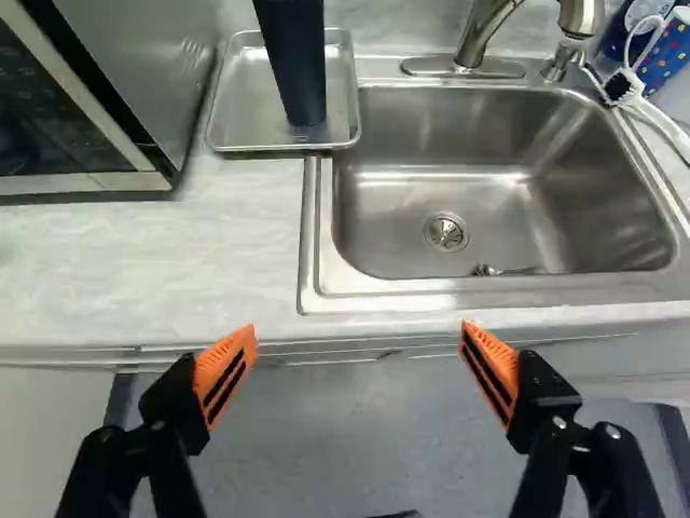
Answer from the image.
Is the round metal drain farther from the camera than the black-and-silver boxy microwave, or is it the other way around?
the round metal drain
How wide is the round metal drain, so I know how far to open the claw, in inches?
3.9 inches
Depth reading at the rectangular stainless-steel sink, in inches?
25.1 inches
